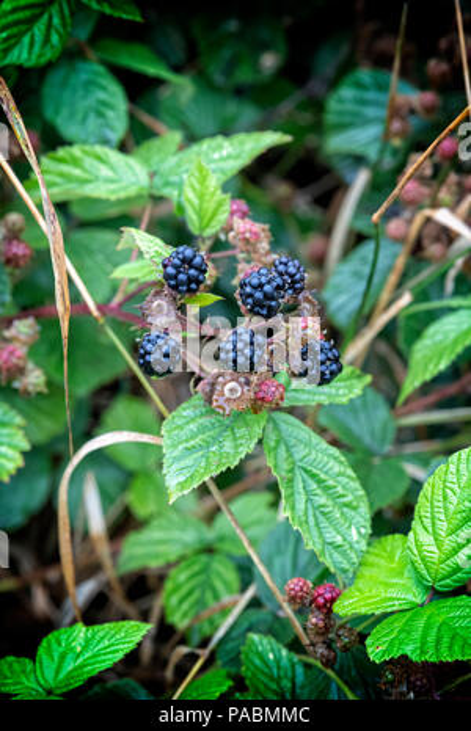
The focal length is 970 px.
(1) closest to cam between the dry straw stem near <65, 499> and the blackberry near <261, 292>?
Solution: blackberry
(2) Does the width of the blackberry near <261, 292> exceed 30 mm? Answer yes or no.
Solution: No
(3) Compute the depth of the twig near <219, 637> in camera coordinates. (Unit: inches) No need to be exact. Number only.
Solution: 16
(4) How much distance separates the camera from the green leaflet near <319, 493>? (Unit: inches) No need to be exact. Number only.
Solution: 13
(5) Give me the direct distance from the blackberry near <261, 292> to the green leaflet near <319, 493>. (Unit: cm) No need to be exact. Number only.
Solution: 7
